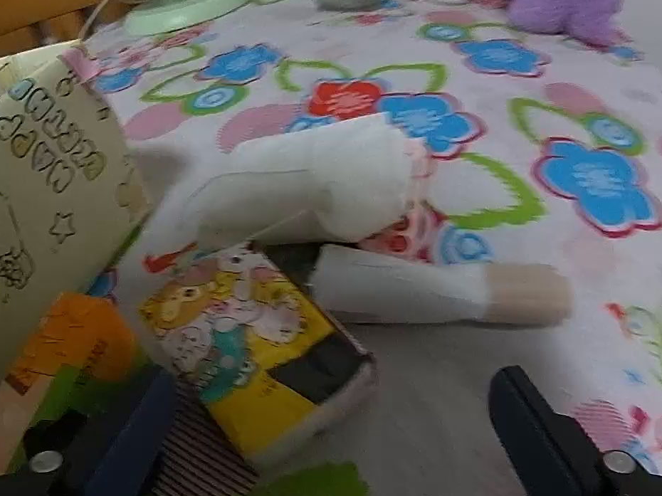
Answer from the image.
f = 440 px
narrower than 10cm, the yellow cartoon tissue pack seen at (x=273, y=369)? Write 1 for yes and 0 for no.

1

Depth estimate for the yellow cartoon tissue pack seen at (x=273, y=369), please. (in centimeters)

12.4cm.

